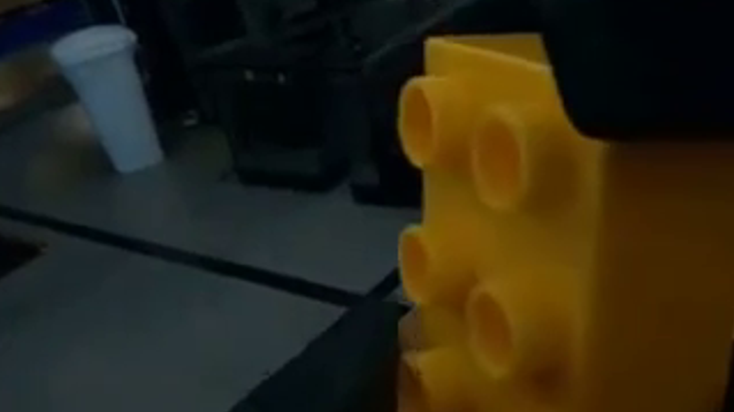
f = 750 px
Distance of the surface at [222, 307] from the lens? 2.36 metres
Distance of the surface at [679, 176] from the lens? 0.06 metres
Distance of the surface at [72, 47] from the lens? 3.13 metres
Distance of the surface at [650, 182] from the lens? 0.06 metres
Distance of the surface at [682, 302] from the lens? 0.06 metres
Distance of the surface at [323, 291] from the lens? 2.30 metres
